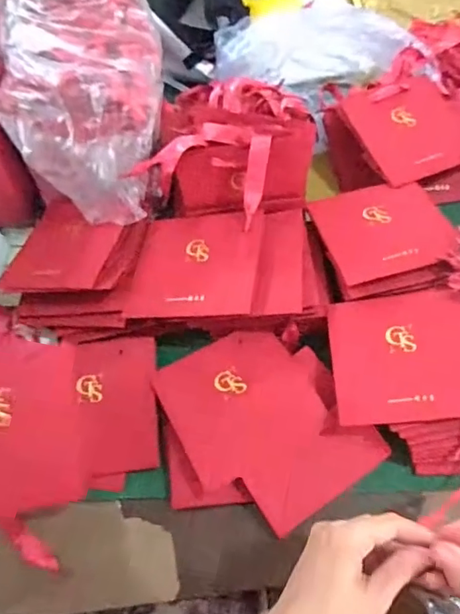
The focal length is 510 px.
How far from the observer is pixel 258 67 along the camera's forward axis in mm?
708

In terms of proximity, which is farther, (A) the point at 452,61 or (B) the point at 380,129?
(A) the point at 452,61

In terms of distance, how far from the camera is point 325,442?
1.589ft

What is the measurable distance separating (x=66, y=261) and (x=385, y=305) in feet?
1.209

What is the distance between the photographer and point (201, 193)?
0.602 m

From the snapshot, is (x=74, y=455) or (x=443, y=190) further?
(x=443, y=190)

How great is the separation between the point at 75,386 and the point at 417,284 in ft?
1.225

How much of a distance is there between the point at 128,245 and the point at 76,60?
0.202m

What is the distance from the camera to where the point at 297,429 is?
49.0 centimetres

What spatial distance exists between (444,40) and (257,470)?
28.04 inches

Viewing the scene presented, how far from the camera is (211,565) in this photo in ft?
1.515

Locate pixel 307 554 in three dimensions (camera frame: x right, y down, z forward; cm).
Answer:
(5.7, 18.1, 35.9)

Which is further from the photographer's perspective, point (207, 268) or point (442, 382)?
point (207, 268)

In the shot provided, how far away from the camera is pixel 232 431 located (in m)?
0.495

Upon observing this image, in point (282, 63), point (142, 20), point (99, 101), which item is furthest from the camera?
point (282, 63)

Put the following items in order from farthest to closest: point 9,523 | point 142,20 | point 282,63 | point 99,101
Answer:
1. point 282,63
2. point 142,20
3. point 99,101
4. point 9,523

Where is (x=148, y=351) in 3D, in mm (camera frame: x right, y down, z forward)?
(-88, 50, 560)

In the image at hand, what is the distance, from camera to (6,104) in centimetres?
56.6

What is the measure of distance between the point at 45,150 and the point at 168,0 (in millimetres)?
426

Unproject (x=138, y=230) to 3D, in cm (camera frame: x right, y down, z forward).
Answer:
(-10.3, -8.5, 59.1)

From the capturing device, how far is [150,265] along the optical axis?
57.4 centimetres

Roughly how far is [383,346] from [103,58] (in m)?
0.431

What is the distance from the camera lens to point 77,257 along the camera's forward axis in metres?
0.625
